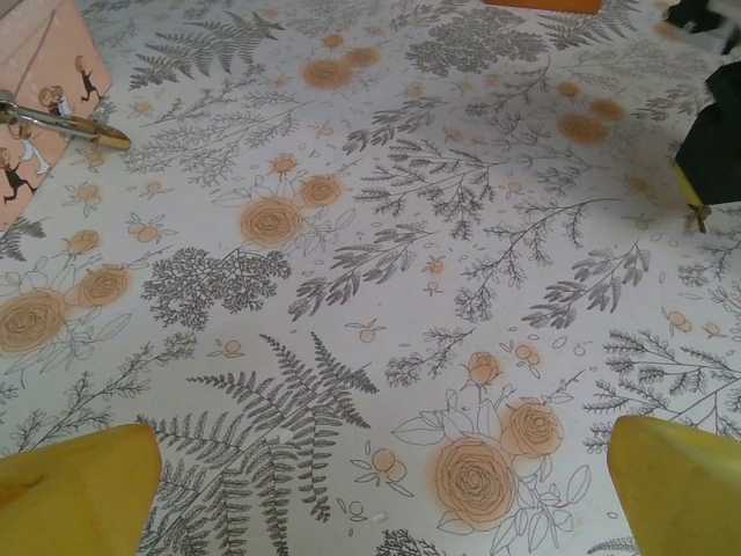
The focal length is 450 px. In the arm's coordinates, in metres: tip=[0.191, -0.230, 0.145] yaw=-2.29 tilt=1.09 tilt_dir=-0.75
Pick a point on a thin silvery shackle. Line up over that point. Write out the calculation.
Thin silvery shackle: at (70, 126)
Where the gripper would land: (365, 532)
Gap right in the image ≈ -0.203 m
Gap up in the image ≈ 0.237 m
Image right, in the arm's axes = (cos(yaw), sin(yaw)) = (cos(-2.29), sin(-2.29)) = (-0.659, -0.752)
Image up, in the arm's axes = (-sin(yaw), cos(yaw)) = (0.752, -0.659)
Move = gap right × image right + gap up × image up = -0.203 × (-0.659, -0.752) + 0.237 × (0.752, -0.659) = (0.312, -0.004) m
Target = tip + move = (0.191, -0.230) + (0.312, -0.004) = (0.503, -0.234) m
Length of the move = √(0.312² + (-0.004)²) = 0.312 m
Lined up to begin with (within 0.02 m)? 0.312 ≥ 0.02, so no
